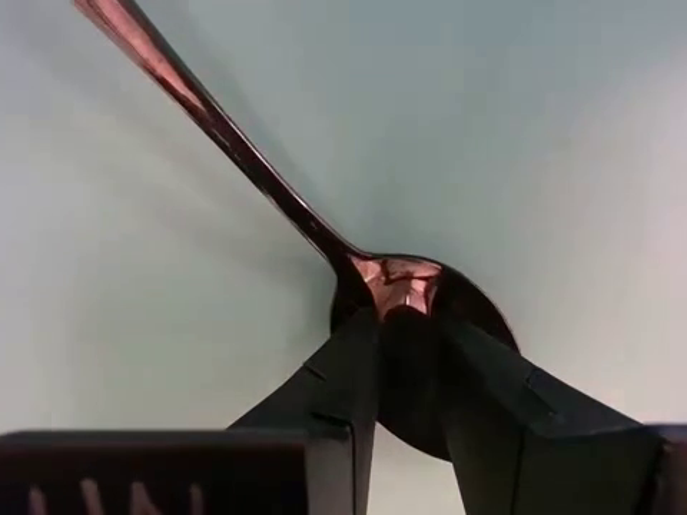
From the lens, the dark spoon at (387, 292) is about 10.7 cm away.
Pixel (324, 172) has a depth from the camera of 10.4 cm.
Of pixel (485, 354) and pixel (284, 364), nearest the camera position is pixel (485, 354).
Pixel (630, 92) appears at a camera distance of 10.1 cm.
Of pixel (500, 492) and pixel (231, 79), the camera is farther from pixel (231, 79).
The camera sees pixel (500, 235) at a depth of 10.7 cm.
